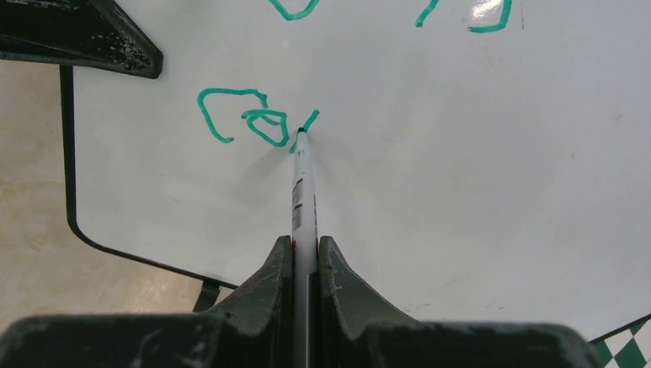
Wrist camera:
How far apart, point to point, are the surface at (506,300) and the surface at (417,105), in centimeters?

around 18.7 cm

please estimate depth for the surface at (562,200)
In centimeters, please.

around 20.6 cm

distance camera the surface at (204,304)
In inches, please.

around 10.3 in

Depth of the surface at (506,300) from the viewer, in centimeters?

around 27.4 cm

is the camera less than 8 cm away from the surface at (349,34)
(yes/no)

no

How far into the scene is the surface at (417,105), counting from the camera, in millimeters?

around 172 mm

